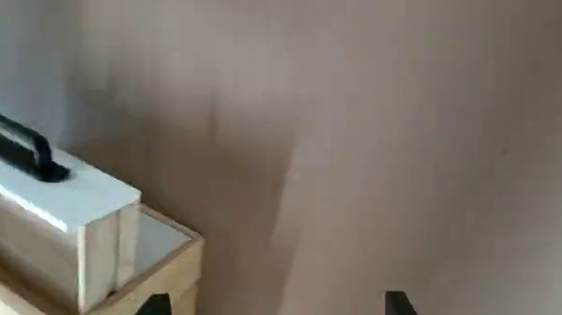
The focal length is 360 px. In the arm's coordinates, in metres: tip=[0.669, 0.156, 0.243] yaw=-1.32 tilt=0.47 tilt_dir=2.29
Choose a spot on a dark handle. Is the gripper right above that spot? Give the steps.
Dark handle: pixel (34, 160)
Spot straight below the gripper: (392, 152)
Gap right in the image ≈ -0.319 m
Gap up in the image ≈ -0.004 m
Image right, in the arm's axes = (cos(yaw), sin(yaw)) = (cos(-1.32), sin(-1.32)) = (0.248, -0.969)
Image up, in the arm's axes = (-sin(yaw), cos(yaw)) = (0.969, 0.248)
Move = gap right × image right + gap up × image up = -0.319 × (0.248, -0.969) + (-0.004) × (0.969, 0.248) = (-0.083, 0.308) m
Target = tip + move = (0.669, 0.156) + (-0.083, 0.308) = (0.586, 0.464) m
Distance to move = √((-0.083)² + 0.308²) = 0.319 m
Lined up (within 0.02 m)? 0.319 ≥ 0.02, so no
